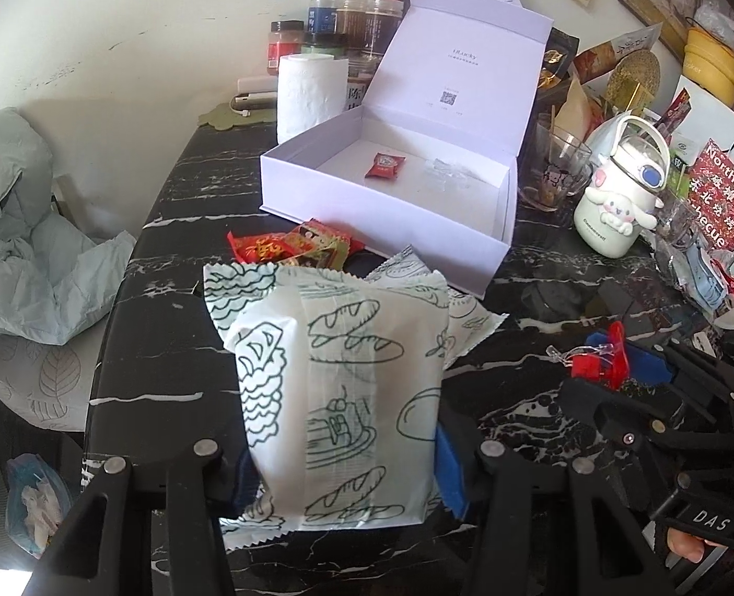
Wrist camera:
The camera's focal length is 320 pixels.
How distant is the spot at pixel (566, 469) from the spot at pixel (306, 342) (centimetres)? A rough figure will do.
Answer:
About 8 centimetres.
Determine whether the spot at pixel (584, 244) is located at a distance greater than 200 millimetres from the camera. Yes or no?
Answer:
Yes.
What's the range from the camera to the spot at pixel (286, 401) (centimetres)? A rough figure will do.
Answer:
About 8 centimetres.
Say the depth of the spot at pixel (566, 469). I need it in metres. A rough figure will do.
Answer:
About 0.06 metres.
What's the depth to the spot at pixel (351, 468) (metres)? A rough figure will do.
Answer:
About 0.08 metres.
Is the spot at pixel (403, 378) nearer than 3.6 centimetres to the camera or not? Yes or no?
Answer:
No.
